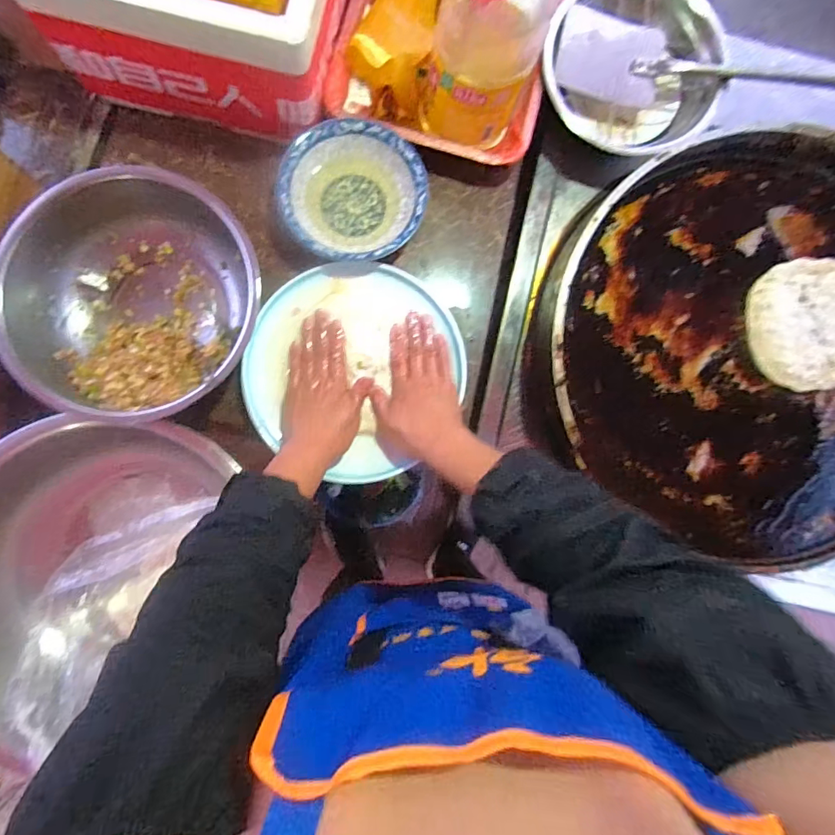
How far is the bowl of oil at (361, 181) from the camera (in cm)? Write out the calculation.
Edge pixels: (274, 189), (429, 189)
Physical size: about 18.7 cm
Apparent size = 429 - 274 = 155 px
Focal length: about 470 px
Distance = focal length * physical size / apparent size = 470 * 18.7 / 155 = 56.7 cm
